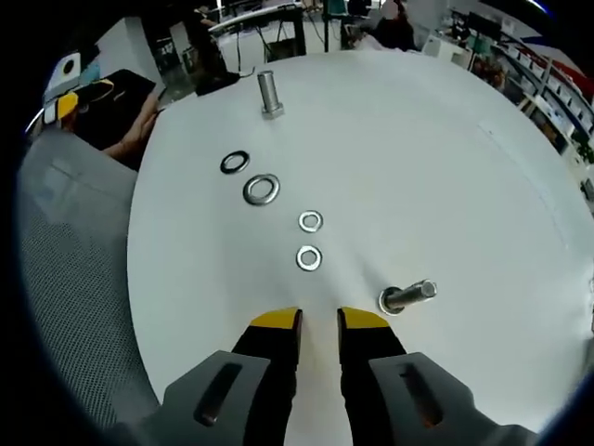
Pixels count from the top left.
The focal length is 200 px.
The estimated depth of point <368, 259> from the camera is 6 in.
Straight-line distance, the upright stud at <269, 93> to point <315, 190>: 6 in.
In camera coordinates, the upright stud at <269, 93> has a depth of 8 in.
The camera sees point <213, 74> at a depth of 13 in.
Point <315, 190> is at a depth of 7 in.
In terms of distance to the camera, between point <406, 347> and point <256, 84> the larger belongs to point <256, 84>.
